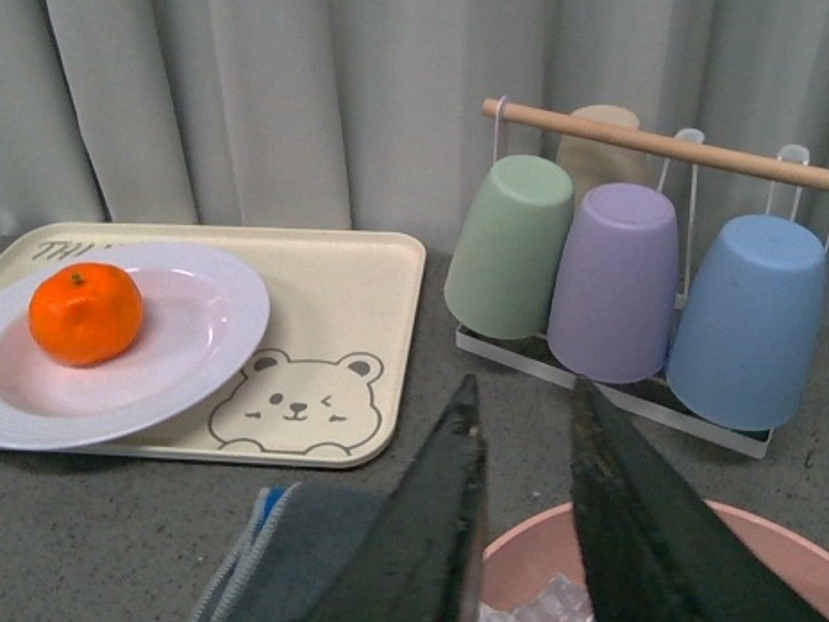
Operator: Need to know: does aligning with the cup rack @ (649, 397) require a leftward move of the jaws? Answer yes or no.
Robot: no
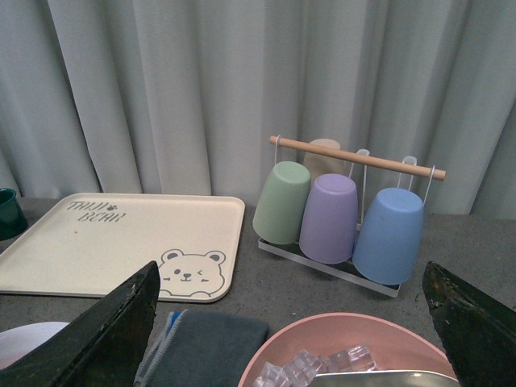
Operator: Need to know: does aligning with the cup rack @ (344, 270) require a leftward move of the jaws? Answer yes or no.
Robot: no
